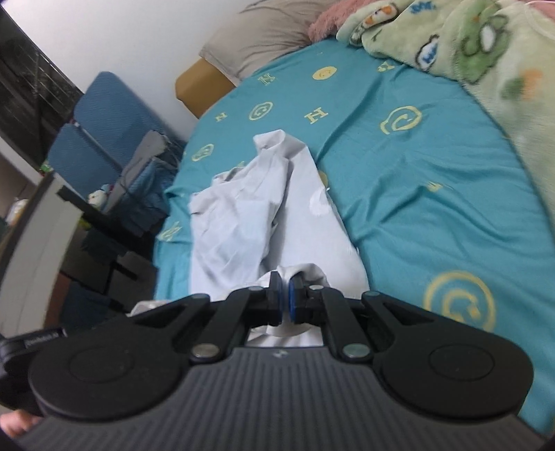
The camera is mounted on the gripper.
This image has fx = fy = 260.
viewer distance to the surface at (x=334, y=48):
68.1 centimeters
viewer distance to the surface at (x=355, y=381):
4.7 centimeters
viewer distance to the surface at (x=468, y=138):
28.4 centimeters
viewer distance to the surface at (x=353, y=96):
47.3 centimeters
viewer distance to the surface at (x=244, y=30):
79.5 centimeters
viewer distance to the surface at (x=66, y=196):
65.0 centimeters
